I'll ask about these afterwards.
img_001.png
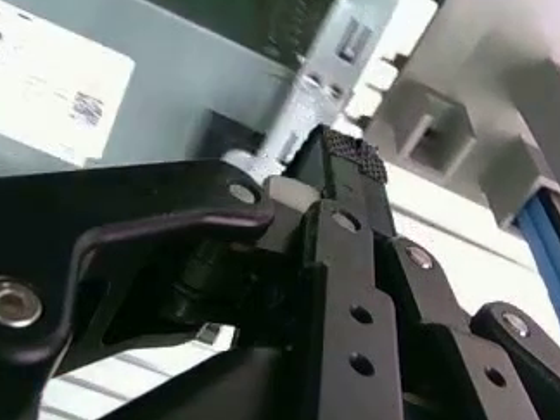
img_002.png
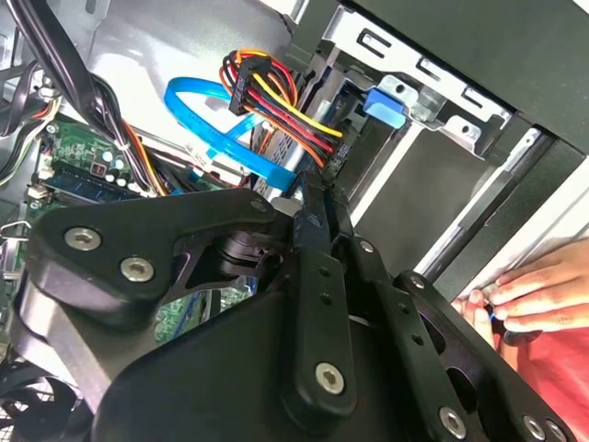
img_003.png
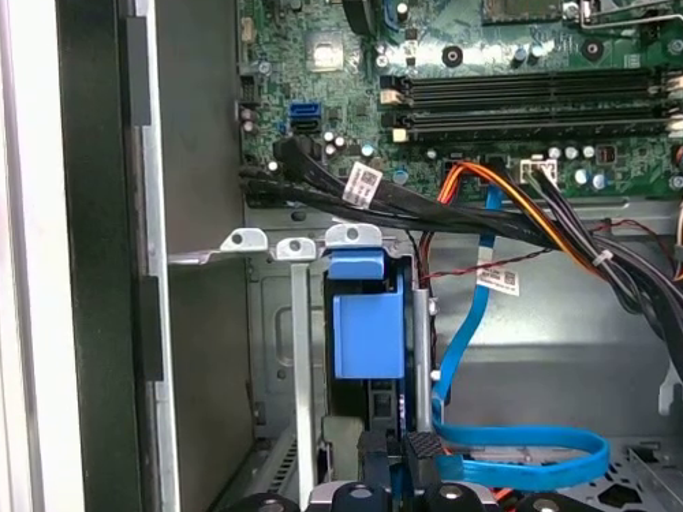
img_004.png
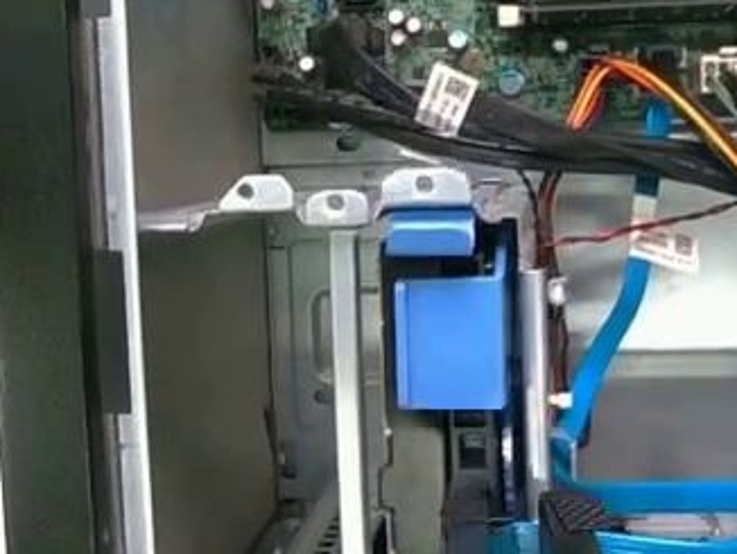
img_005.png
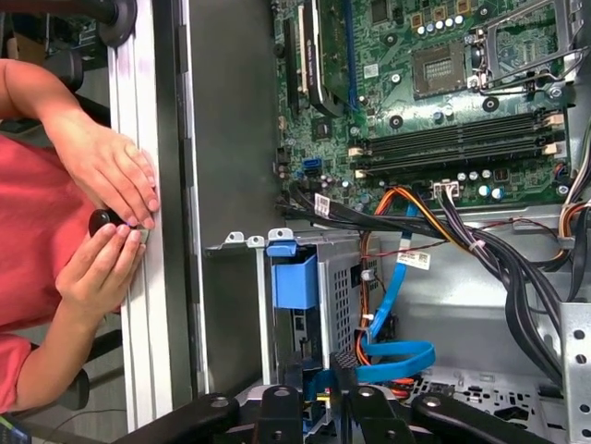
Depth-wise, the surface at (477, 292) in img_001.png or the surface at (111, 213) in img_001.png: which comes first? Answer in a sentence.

Measured from the camera, the closer of the surface at (477, 292) in img_001.png and the surface at (111, 213) in img_001.png is the surface at (111, 213) in img_001.png.

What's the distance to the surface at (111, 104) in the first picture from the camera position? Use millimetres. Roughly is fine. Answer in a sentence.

Along the camera's viewing axis, the surface at (111, 104) in the first picture is 213 mm out.

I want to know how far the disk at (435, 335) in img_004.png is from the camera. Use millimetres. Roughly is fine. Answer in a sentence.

The camera sees the disk at (435, 335) in img_004.png at a depth of 180 mm.

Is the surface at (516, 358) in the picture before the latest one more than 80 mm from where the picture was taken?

yes

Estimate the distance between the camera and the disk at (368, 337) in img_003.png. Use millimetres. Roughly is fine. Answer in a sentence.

The disk at (368, 337) in img_003.png is at a depth of 168 mm.

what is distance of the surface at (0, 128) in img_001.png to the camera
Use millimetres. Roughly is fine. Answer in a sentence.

The distance between the lens and the surface at (0, 128) in img_001.png is 220 mm.

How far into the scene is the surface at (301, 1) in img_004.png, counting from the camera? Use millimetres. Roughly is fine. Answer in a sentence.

Along the camera's viewing axis, the surface at (301, 1) in img_004.png is 315 mm out.

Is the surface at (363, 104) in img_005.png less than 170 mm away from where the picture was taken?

no

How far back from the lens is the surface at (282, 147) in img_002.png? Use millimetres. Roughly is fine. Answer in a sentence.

The surface at (282, 147) in img_002.png appears at a camera distance of 199 mm.

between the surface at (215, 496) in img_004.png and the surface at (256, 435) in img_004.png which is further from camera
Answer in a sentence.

Ranking the surface at (215, 496) in img_004.png and the surface at (256, 435) in img_004.png by depth, the farther comes out as the surface at (256, 435) in img_004.png.

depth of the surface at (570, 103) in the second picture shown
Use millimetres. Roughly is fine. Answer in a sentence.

The z-distance from the camera to the surface at (570, 103) in the second picture shown is 139 mm.

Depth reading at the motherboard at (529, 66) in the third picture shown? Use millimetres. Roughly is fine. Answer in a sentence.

Seen from the camera, the motherboard at (529, 66) in the third picture shown lies at a depth of 291 mm.

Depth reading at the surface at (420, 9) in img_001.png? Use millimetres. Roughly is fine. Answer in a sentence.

The depth of the surface at (420, 9) in img_001.png is 345 mm.

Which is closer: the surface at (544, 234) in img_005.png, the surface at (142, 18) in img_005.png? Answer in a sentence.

The nearer to the camera, of the surface at (544, 234) in img_005.png and the surface at (142, 18) in img_005.png, is the surface at (544, 234) in img_005.png.

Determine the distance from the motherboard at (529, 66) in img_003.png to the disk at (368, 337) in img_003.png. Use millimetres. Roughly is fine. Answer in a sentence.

The motherboard at (529, 66) in img_003.png and the disk at (368, 337) in img_003.png are 202 mm apart.

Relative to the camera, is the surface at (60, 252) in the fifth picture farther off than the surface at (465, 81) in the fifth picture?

yes

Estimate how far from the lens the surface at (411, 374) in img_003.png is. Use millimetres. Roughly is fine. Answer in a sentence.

The surface at (411, 374) in img_003.png has a depth from the camera of 178 mm.

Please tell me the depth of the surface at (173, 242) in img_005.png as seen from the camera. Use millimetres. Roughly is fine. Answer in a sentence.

The surface at (173, 242) in img_005.png has a depth from the camera of 241 mm.

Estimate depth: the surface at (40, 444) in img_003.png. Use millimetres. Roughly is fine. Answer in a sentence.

The camera sees the surface at (40, 444) in img_003.png at a depth of 363 mm.

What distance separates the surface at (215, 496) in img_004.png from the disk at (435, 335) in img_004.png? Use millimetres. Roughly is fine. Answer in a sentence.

From the surface at (215, 496) in img_004.png to the disk at (435, 335) in img_004.png it is 120 mm.

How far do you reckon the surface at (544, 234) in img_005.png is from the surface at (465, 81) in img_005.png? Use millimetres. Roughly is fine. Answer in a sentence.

Between the surface at (544, 234) in img_005.png and the surface at (465, 81) in img_005.png, the distance is 138 mm.

